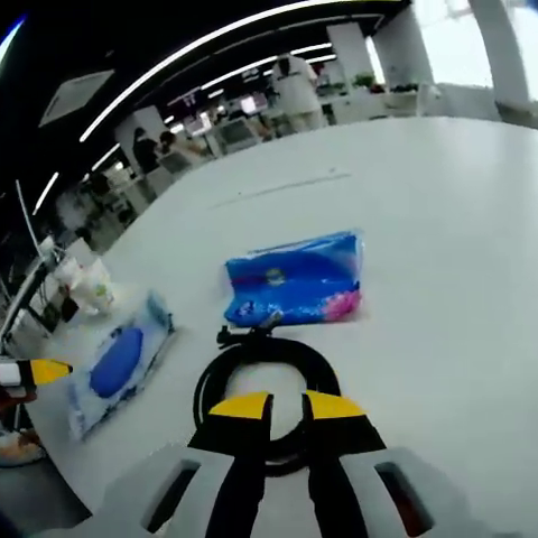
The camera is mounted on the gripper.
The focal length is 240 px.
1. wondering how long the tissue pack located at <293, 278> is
about 12.7cm
